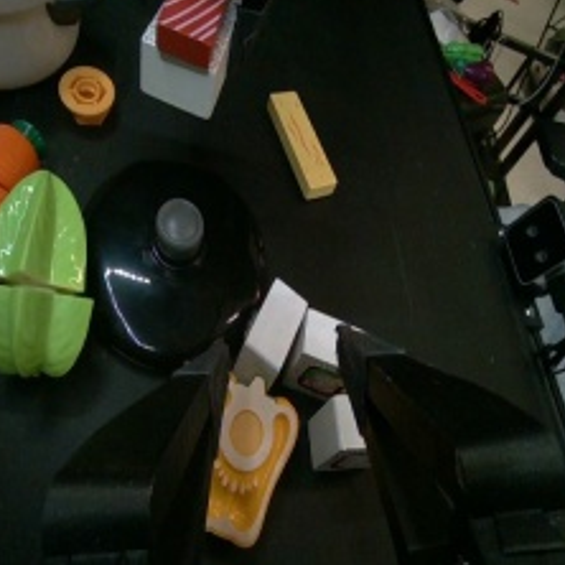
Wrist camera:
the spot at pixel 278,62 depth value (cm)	36.8
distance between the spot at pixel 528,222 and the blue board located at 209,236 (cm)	Not in this picture
